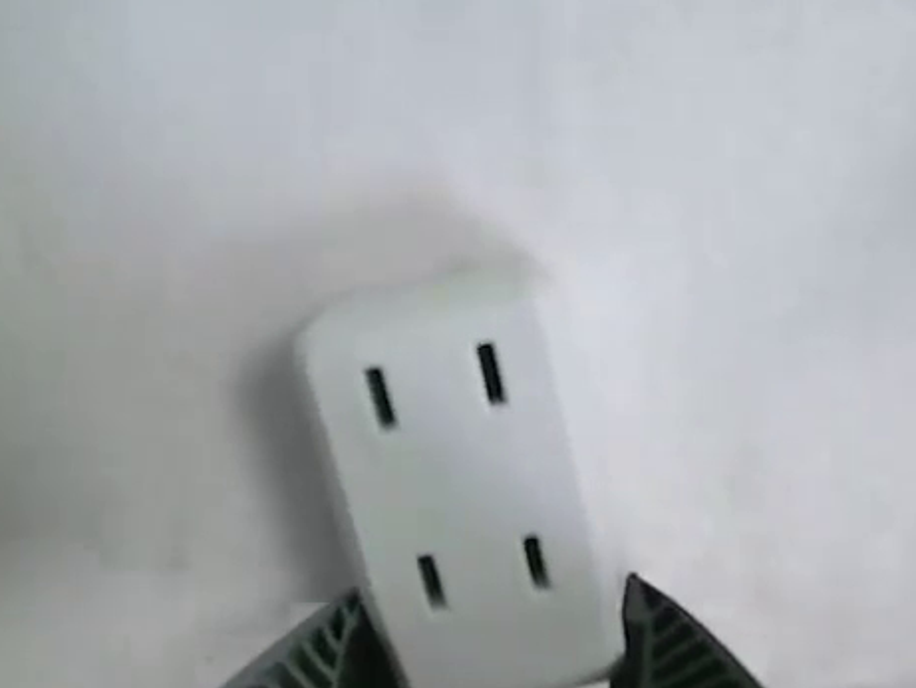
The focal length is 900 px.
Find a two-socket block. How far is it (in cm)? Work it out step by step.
Pixel: (444, 492)
Edges: (349, 542), (576, 469)
Apparent size = sqrt((576 - 349)**2 + (542 - 469)**2) = 238 px
Real size ~ 2.7 cm
Depth = focal length * real size / apparent size = 900 * 2.7 / 238 = 10.2 cm
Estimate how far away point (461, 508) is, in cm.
10.0
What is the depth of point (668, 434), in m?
0.107
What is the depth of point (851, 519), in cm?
11.1
